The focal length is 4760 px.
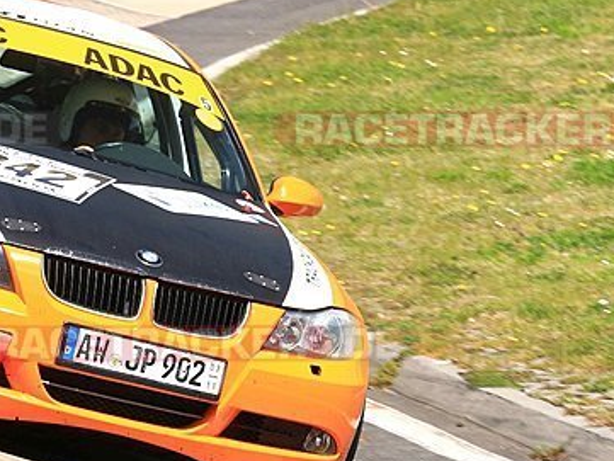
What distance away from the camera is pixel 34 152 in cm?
1717

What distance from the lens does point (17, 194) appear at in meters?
16.0

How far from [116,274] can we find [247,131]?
45.9 feet

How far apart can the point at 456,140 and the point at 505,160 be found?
106 centimetres

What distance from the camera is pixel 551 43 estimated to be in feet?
111

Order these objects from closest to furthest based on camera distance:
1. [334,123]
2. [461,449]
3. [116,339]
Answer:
[116,339] → [461,449] → [334,123]

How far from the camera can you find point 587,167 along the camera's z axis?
27500mm

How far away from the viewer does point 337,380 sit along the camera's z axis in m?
16.3

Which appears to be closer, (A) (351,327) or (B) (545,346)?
(A) (351,327)

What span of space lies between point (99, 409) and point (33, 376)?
1.03ft

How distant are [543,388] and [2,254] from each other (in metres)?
5.32

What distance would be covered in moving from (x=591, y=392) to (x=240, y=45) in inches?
582

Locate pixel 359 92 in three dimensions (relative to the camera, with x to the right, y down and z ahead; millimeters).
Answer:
(347, -906, 31291)

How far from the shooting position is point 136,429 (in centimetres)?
1565

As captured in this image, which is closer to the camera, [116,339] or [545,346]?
[116,339]

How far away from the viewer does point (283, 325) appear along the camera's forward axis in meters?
16.1

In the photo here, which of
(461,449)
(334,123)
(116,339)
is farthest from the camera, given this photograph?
(334,123)

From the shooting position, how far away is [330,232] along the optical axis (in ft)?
82.1

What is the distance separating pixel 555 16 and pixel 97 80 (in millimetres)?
17607

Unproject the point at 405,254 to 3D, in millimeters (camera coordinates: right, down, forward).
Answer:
(501, 121, 24211)

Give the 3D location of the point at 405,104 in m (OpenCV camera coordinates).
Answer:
(0.63, -0.81, 30.58)

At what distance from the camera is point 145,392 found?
613 inches
